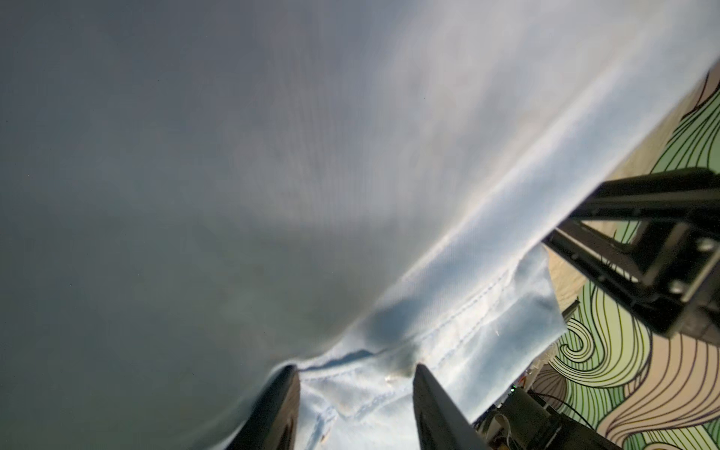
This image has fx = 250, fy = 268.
**Question:** What is the depth value of the surface at <629, 427>, in mm? Number only.
**Answer:** 535

**Question:** i need the depth for the surface at <423, 400>
(Unit: mm) Number only.
**Answer:** 80

**Question:** Measure the surface at <249, 414> to the surface at <563, 369>, straight line. (Unit: mm) Number only.
**Answer:** 804

